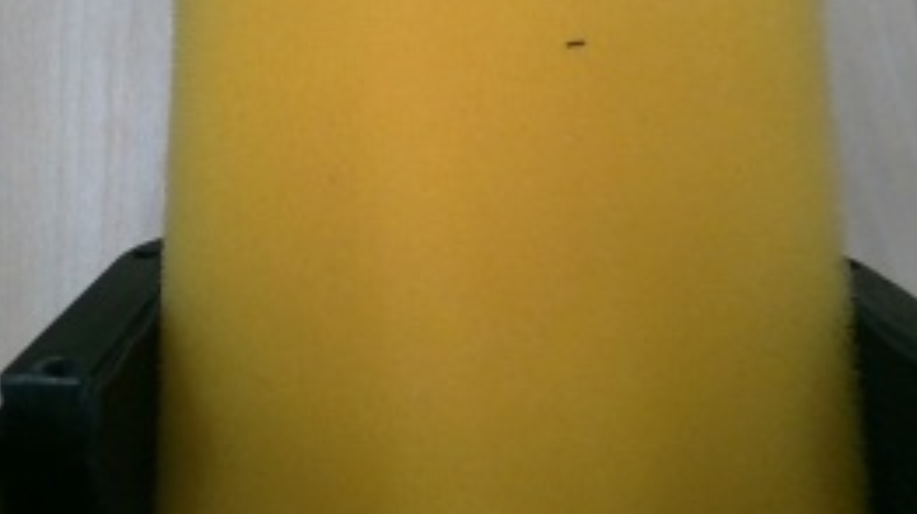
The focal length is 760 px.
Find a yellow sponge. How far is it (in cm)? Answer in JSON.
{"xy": [512, 403], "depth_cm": 7.1}
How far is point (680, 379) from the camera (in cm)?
7.2
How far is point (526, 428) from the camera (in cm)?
7.1
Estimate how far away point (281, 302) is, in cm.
7.3
